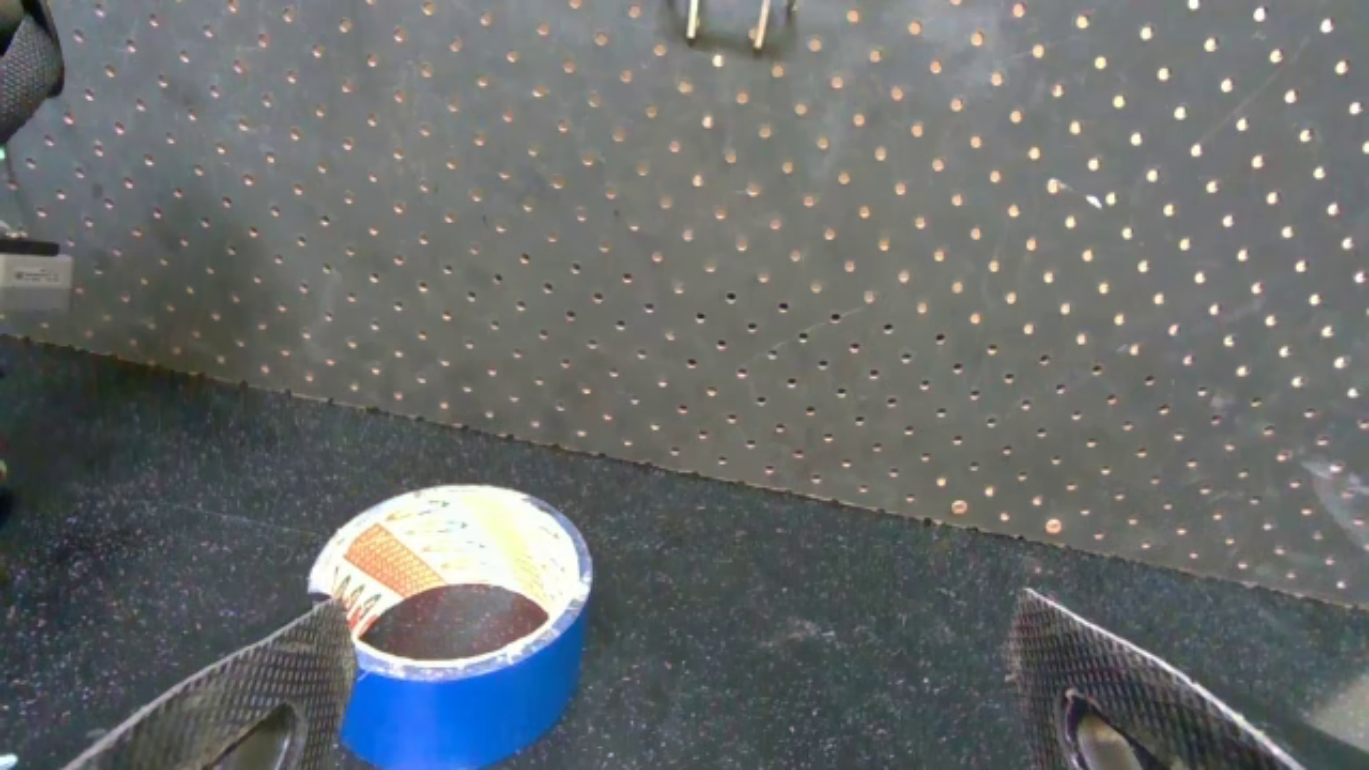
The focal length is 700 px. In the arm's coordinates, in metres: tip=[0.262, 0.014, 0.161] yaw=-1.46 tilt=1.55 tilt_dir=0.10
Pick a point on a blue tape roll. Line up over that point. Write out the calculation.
Blue tape roll: pixel (456, 610)
Where the gripper would land: below the picture
Offset right in the picture: about -0.069 m
Offset up in the picture: about 0.130 m
Picture right, in the arm's axes = (cos(yaw), sin(yaw)) = (cos(-1.46), sin(-1.46)) = (0.111, -0.994)
Picture up, in the arm's axes = (-sin(yaw), cos(yaw)) = (0.994, 0.111)
Move = offset right * picture right + offset up * picture up = -0.069 * (0.111, -0.994) + 0.130 * (0.994, 0.111) = (0.122, 0.083) m
Goal = tip + move = (0.262, 0.014) + (0.122, 0.083) = (0.384, 0.097) m
Distance to move = sqrt(0.122^2 + 0.083^2) = 0.148 m
Lined up before moving (within 0.02 m)? 0.148 >= 0.02, so no
